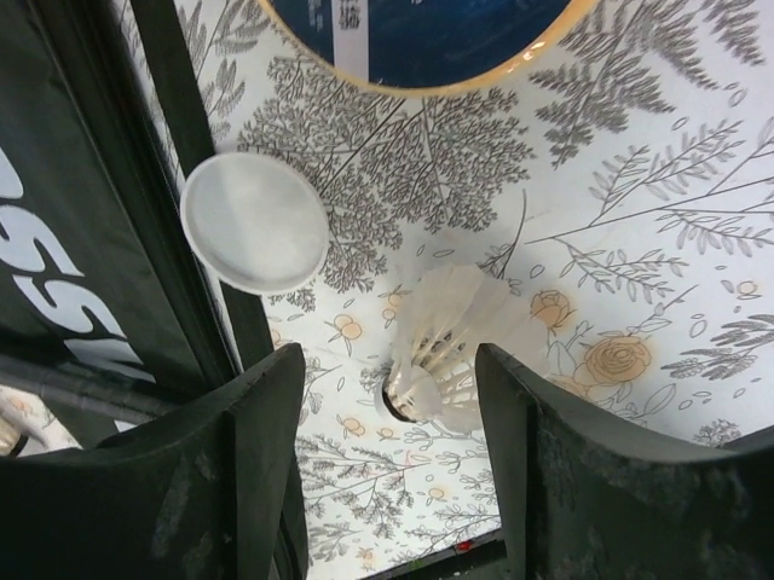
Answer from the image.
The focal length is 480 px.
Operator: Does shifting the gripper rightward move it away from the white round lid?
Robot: yes
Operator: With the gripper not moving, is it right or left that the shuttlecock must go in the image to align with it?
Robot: left
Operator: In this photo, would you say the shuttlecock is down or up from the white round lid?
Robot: down
